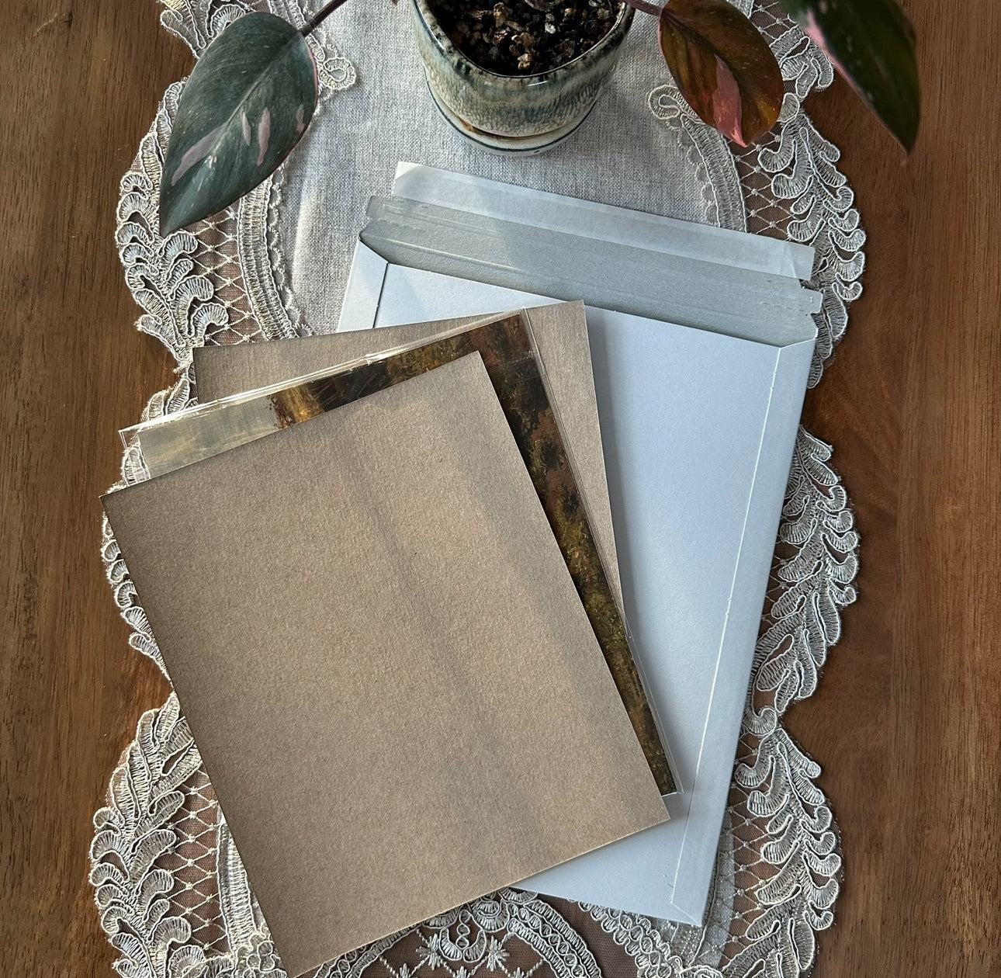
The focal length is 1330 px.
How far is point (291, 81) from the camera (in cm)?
58.3
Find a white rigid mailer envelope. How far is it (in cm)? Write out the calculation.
Position in the image: (656, 459)
Endpoints: (573, 200), (699, 921)
Apparent size = sqrt((699 - 573)^2 + (921 - 200)^2) = 732 px
True size ≈ 37.7 cm
Depth = focal length * true size / apparent size = 1330 * 37.7 / 732 = 68.5 cm
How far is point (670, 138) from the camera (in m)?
0.699
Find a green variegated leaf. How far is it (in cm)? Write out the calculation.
Position in the image: (237, 117)
Endpoints: (168, 234), (290, 25)
Apparent size = sqrt((290 - 168)^2 + (234 - 25)^2) = 242 px
True size ≈ 10.5 cm
Depth = focal length * true size / apparent size = 1330 * 10.5 / 242 = 57.7 cm
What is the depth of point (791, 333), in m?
0.690
